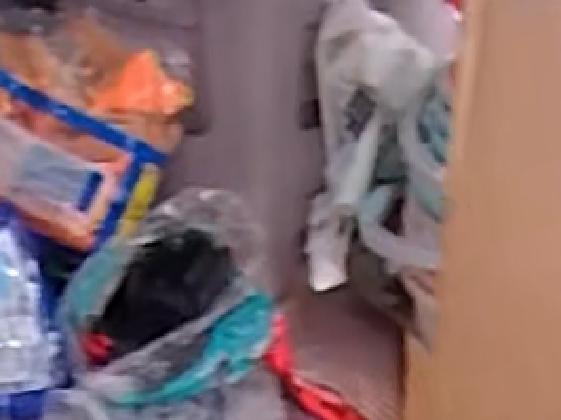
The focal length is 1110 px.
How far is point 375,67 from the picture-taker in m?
1.266

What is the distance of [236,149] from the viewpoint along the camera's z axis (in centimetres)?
130.8

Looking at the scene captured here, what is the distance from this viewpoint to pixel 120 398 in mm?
1115

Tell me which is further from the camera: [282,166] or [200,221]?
[282,166]

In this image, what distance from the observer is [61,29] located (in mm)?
1182

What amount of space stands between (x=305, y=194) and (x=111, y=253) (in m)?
0.272

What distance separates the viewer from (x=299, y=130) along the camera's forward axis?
1310 millimetres

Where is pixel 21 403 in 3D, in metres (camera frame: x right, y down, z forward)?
(-0.242, 0.182, 1.054)

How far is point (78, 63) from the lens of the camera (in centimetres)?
121.5

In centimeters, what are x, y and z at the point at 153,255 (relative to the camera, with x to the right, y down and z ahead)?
(-13.1, 4.8, 116.4)

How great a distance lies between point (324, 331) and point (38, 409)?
362mm

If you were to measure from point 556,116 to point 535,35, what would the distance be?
0.142ft

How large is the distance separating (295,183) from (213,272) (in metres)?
0.231

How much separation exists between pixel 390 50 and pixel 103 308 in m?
0.425

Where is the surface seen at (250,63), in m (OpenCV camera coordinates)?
(-0.035, -0.172, 1.354)

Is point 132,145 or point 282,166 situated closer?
point 132,145

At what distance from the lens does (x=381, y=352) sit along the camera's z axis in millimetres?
1282

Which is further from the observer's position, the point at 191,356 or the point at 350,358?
the point at 350,358

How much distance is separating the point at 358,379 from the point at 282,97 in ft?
1.147

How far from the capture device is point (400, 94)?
125.8 cm

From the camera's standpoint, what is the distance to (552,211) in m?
0.529
